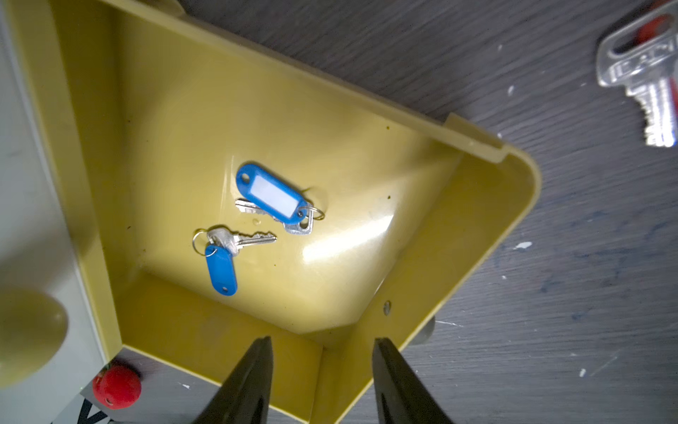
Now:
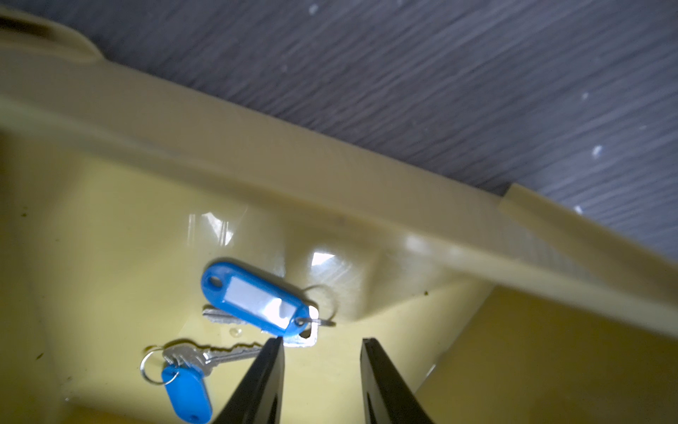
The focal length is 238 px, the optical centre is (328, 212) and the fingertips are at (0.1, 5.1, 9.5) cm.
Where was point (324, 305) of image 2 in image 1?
[317, 203]
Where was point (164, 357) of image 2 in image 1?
[208, 238]
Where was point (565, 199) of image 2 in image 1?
[490, 127]
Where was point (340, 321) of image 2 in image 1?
[328, 216]
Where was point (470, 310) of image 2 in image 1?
[421, 212]
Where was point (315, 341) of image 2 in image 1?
[311, 231]
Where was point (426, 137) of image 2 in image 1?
[391, 76]
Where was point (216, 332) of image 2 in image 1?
[243, 221]
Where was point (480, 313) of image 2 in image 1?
[428, 214]
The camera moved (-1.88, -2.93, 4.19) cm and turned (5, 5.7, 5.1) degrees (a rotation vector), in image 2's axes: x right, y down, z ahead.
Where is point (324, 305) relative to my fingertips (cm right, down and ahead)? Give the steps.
Match in image 1: (317, 203)
Lens distortion: small
Corrected for the turn = (317, 203) rotated by (-5, -5.7, -5.1) degrees = (293, 226)
Parallax in y = 226 − 305 = -79 px
Pixels from centre = 226 − 212 = 14 px
Depth = (focal length × move down − pixels from centre × move ahead) ÷ parallax = (238 × (-2.93) − 14 × 4.19) ÷ (-79) = (-697.34 − 58.66) ÷ (-79) = -756 ÷ (-79) = 9.6 cm
Right of the camera ≈ -0.2 cm
Down from the camera ≈ 3.5 cm
Offset = (right, down, depth) − fingertips = (-0.2, 3.5, 9.6) − (0.1, 5.1, 9.5) = (-0.3, -1.6, 0.1) cm
Between the fingers? maybe
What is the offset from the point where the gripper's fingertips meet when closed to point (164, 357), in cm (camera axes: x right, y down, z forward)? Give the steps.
Match in image 1: (208, 238)
Lens distortion: small
Corrected for the turn = (208, 238) rotated by (-5, -5.7, -5.1) degrees = (178, 274)
Parallax in y = 274 − 357 = -83 px
Pixels from centre = 274 − 212 = 62 px
Depth = (focal length × move down − pixels from centre × move ahead) ÷ parallax = (238 × (-2.93) − 62 × 4.19) ÷ (-83) = (-697.34 − 259.78) ÷ (-83) = -957.12 ÷ (-83) = 11.5 cm
Right of the camera ≈ -7.9 cm
Down from the camera ≈ 6.5 cm
Offset = (right, down, depth) − fingertips = (-7.9, 6.5, 11.5) − (0.1, 5.1, 9.5) = (-8.0, 1.4, 2.0) cm
Between the fingers? no
